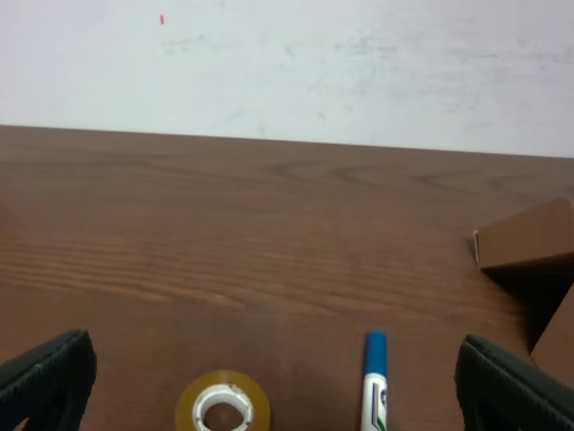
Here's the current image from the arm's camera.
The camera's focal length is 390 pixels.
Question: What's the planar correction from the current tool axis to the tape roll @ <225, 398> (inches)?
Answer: 1.1 inches left; 5.2 inches down

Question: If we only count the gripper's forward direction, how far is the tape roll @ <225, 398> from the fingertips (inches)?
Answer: Approximately 3.7 inches

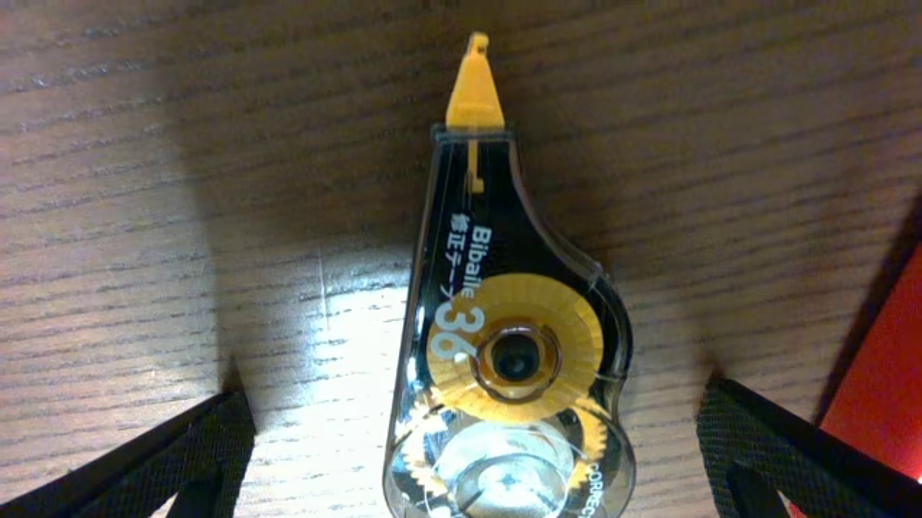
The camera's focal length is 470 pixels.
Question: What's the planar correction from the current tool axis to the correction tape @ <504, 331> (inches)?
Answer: 0.3 inches right; 1.3 inches up

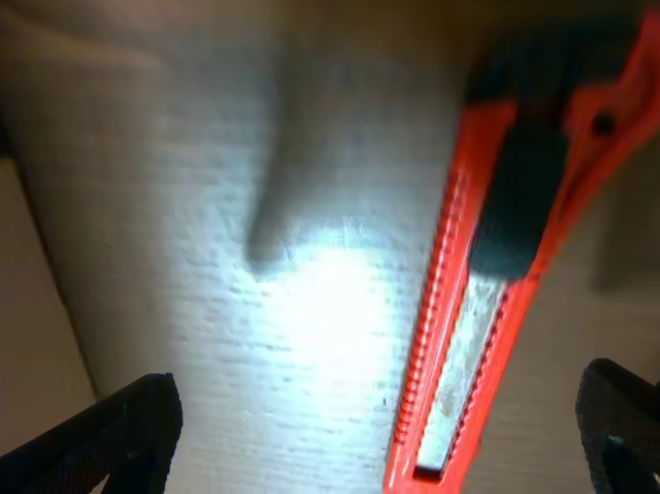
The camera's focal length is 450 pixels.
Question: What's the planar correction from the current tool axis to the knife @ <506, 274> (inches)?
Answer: 1.3 inches right; 0.9 inches up

